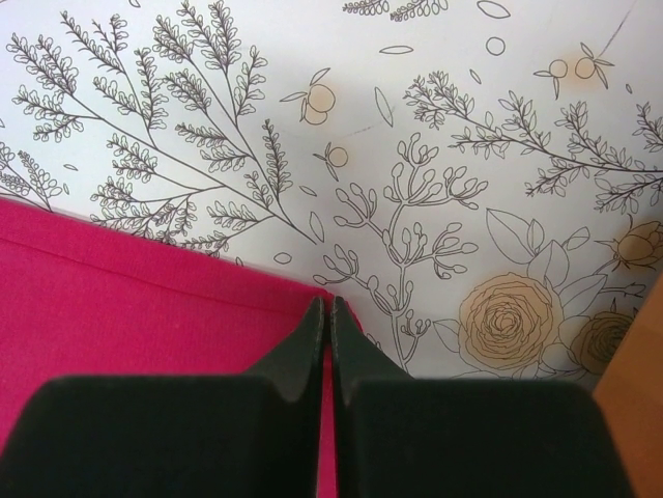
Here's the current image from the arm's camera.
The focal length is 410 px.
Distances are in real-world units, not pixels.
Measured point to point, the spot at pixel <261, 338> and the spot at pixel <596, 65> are 6.0 inches apart.
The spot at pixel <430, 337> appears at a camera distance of 6.2 inches.
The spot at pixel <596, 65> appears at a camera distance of 5.4 inches.
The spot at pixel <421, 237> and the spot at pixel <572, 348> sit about 3.0 inches from each other.
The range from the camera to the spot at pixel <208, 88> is 5.5 inches.
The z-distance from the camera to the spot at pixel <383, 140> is 5.6 inches.
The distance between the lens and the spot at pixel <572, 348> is 6.2 inches.
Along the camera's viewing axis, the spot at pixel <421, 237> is 5.8 inches out.
